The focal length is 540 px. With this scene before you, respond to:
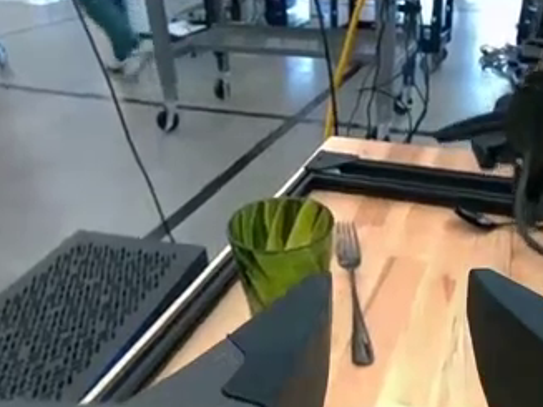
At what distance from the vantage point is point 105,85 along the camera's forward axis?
3.713 metres

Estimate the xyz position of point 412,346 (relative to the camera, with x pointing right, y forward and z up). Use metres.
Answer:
(0.128, 0.475, -0.130)

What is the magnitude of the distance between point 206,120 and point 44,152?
84.3 cm

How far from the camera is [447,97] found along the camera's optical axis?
3198 mm

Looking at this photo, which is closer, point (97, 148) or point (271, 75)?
point (97, 148)

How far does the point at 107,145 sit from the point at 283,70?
1.496 meters

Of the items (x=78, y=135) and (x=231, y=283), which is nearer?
(x=231, y=283)

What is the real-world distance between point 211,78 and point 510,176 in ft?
10.710

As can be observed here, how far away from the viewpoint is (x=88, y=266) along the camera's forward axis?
906 millimetres

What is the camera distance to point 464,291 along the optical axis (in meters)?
0.529

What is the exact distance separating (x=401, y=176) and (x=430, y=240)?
0.460ft

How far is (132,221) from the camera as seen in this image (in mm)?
2244

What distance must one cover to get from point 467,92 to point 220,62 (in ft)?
5.298

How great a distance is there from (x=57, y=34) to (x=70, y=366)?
4890 millimetres

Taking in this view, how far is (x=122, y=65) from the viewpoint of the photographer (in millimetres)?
3936

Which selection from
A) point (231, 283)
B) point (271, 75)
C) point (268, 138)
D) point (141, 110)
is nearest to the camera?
point (231, 283)

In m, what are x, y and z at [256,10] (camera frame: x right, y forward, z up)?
(-0.089, 3.718, 1.311)

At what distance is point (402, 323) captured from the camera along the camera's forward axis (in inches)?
19.75

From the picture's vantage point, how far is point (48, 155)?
113.40 inches

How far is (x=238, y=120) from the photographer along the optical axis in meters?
3.154

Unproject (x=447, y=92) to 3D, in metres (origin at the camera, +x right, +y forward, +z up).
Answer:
(1.104, 3.255, 0.700)

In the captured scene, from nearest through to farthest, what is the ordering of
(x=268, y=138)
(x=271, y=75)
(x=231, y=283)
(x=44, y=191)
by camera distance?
(x=231, y=283)
(x=44, y=191)
(x=268, y=138)
(x=271, y=75)

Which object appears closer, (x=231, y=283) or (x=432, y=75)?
(x=231, y=283)
